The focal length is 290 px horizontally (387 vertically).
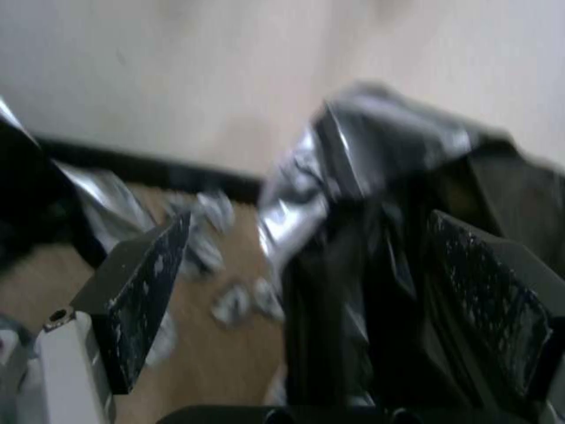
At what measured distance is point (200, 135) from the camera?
0.422 metres

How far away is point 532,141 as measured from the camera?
19.37 inches

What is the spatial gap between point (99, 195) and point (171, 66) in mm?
143

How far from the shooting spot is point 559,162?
1.736 ft

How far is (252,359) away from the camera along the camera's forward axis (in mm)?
399

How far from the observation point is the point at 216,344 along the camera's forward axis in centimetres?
39.1

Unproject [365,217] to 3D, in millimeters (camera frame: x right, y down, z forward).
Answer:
(54, 3, 188)

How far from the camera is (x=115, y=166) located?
430 mm

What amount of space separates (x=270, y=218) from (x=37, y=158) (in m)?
0.222

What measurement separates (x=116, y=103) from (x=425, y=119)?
37.0cm

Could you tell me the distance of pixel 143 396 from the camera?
33.5 cm

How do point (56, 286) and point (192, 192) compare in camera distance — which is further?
point (192, 192)

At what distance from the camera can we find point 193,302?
1.326ft

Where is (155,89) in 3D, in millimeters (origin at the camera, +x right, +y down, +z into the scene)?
(-163, -118, 369)

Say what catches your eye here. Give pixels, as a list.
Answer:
- bag [365,235]

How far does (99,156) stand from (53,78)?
9.6cm

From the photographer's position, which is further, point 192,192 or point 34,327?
point 192,192

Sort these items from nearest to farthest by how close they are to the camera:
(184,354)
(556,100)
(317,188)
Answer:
(317,188), (184,354), (556,100)
